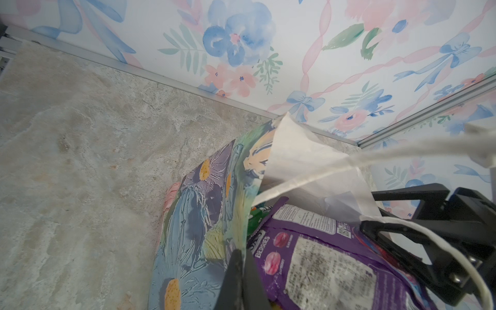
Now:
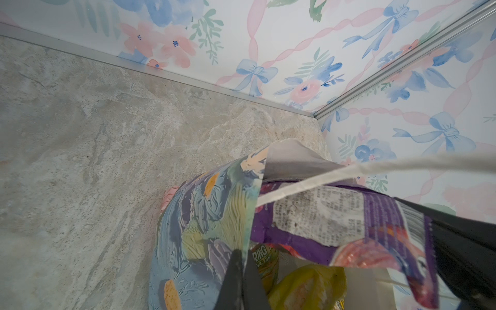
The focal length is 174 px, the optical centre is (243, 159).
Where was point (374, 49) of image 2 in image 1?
[429, 82]
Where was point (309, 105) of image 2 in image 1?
[353, 133]
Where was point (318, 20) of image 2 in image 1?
[369, 58]
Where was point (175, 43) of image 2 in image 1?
[241, 78]
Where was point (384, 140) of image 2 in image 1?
[442, 176]
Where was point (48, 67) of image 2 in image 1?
[158, 95]
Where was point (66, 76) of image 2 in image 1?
[167, 102]
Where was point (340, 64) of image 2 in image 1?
[390, 96]
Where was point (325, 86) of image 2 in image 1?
[372, 116]
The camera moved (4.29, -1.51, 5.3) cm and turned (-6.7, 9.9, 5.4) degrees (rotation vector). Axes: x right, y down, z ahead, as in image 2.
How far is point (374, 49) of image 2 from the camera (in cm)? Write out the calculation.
Match in image 1: (429, 82)
Lens distortion: small, but non-square pixels can throw off triangulation
Depth ≈ 58.3 cm
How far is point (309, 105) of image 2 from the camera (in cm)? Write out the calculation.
Match in image 1: (353, 133)
Lens distortion: small
Corrected for the turn = (353, 133) rotated by (6.7, -9.9, -5.4) degrees = (313, 107)
Disparity in x = 313 - 309 = 4 px, too small to triangulate
Depth ≈ 80.9 cm
